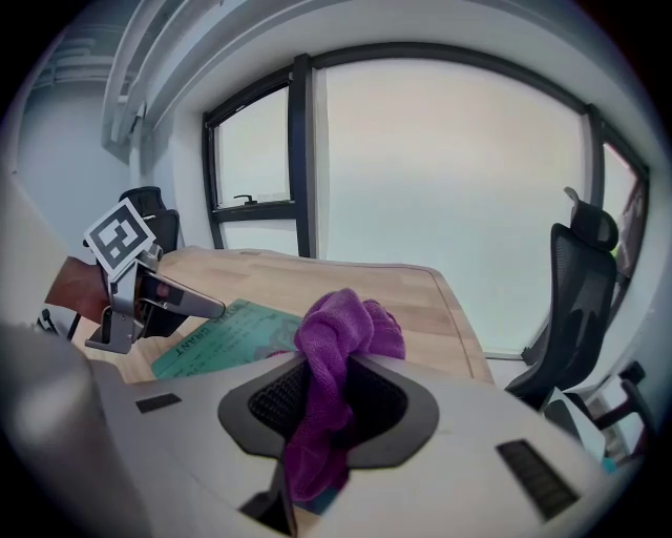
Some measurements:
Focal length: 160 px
camera to the point at (428, 332) distance pls
Give it in centimetres. The depth is 21.5 cm.
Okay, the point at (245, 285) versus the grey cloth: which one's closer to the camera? I don't see any grey cloth in this image.
Would you say the point at (424, 270) sits under 99 cm away from the camera? Yes
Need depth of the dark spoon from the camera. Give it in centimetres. I can't tell, because I don't see any dark spoon.
Need to know the nearer one: the purple cloth or the point at (252, 272). The purple cloth, it seems.
